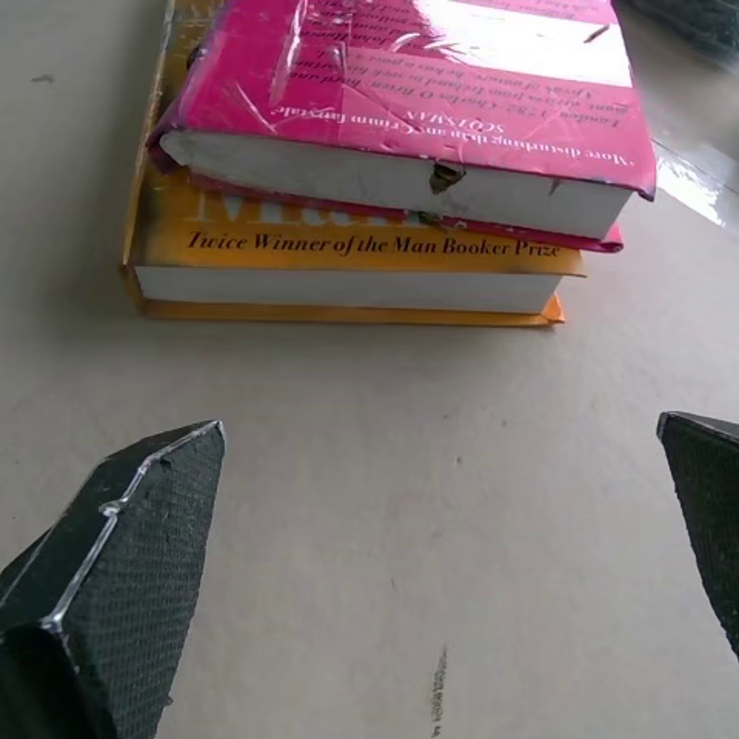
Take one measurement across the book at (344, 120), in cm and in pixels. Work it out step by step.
Physical span ≈ 14.9 cm
Edges: (162, 120), (644, 120)
Span in the image = 644 − 162 = 482 px
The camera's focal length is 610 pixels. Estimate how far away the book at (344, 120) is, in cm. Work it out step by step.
Distance from the camera = focal length × physical span ÷ span in the image = 610 × 14.9 ÷ 482 = 18.9 cm
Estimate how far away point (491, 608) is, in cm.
15.8
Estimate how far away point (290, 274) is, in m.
0.180
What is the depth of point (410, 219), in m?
0.192
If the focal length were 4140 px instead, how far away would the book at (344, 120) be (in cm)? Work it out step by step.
Distance from the camera = focal length × physical span ÷ span in the image = 4140 × 14.9 ÷ 482 = 128.0 cm
